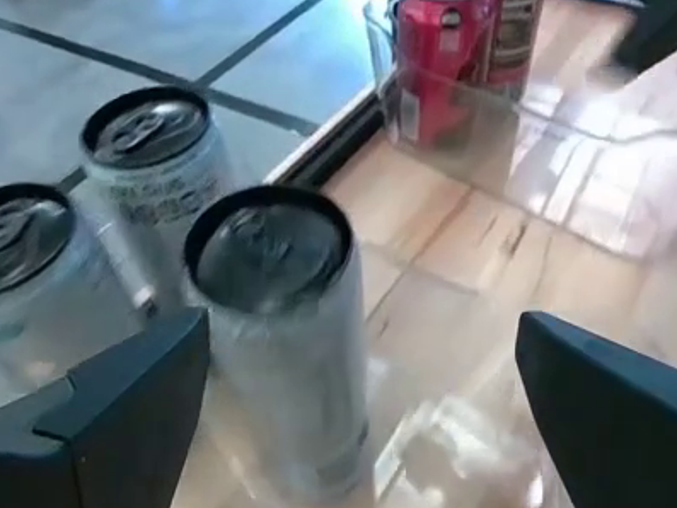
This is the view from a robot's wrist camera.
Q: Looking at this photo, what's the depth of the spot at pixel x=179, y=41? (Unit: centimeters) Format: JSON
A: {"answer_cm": 230}
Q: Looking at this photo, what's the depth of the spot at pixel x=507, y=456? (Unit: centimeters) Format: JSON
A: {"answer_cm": 28}
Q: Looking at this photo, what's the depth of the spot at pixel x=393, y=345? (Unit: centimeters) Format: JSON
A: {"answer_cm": 33}
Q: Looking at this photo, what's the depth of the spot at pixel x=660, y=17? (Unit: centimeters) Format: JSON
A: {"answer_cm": 12}
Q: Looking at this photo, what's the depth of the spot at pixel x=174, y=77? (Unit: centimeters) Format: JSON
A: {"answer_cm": 211}
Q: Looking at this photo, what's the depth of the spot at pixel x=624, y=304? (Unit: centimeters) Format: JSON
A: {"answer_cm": 34}
